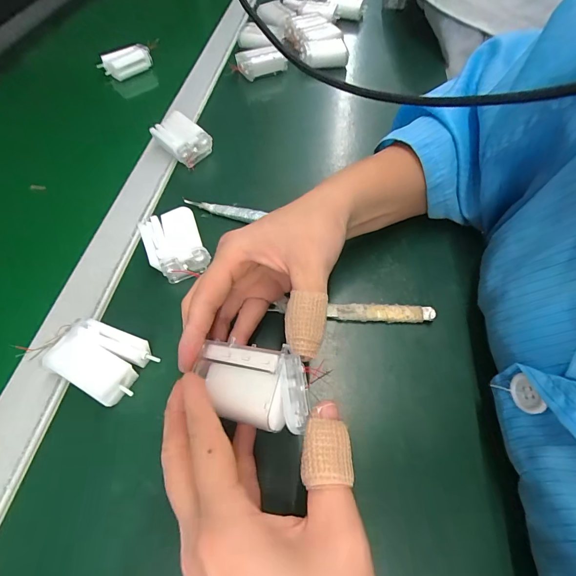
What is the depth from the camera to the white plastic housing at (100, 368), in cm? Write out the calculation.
Opposite edges: (54, 343), (132, 395)
Actual span across the view ≈ 6.3 cm
Span in the image = √((132 − 54)² + (395 − 343)²) = 94 px
Focal length ≈ 340 px
Distance = focal length × actual span / span in the image = 340 × 6.3 / 94 = 22.8 cm
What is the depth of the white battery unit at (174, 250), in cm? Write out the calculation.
Opposite edges: (151, 216), (178, 283)
Actual span across the view ≈ 5.8 cm
Span in the image = √((178 − 151)² + (283 − 216)²) = 72 px
Distance = focal length × actual span / span in the image = 340 × 5.8 / 72 = 27.4 cm
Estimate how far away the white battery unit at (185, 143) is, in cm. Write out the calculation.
Opposite edges: (163, 119), (204, 158)
Actual span across the view ≈ 5.8 cm
Span in the image = √((204 − 163)² + (158 − 119)²) = 57 px
Distance = focal length × actual span / span in the image = 340 × 5.8 / 57 = 34.6 cm
